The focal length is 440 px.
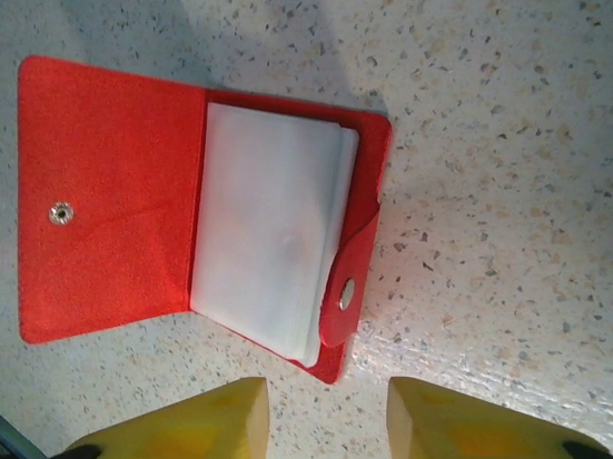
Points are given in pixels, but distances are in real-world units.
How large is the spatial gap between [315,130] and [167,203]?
73 mm

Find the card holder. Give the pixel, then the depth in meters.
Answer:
(109,200), 0.168 meters

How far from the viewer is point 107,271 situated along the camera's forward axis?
6.85 inches

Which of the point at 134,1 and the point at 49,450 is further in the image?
the point at 49,450

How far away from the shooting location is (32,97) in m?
0.14

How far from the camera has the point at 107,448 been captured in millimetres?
63

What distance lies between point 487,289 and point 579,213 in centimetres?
3.5

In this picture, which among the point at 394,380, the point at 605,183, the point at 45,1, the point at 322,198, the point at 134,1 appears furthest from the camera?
the point at 45,1

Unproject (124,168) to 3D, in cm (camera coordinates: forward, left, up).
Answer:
(16.9, 7.0, 2.3)

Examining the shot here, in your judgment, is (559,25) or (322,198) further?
(322,198)

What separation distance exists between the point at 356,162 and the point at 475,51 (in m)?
0.05

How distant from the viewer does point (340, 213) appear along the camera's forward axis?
0.534ft

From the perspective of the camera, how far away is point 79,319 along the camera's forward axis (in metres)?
0.17

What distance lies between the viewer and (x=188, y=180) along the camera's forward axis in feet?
0.64

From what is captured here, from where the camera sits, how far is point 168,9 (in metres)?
0.21

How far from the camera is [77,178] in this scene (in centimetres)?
15.7

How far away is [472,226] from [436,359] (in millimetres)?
49

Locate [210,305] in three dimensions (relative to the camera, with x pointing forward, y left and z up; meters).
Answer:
(0.202, 0.044, -0.035)
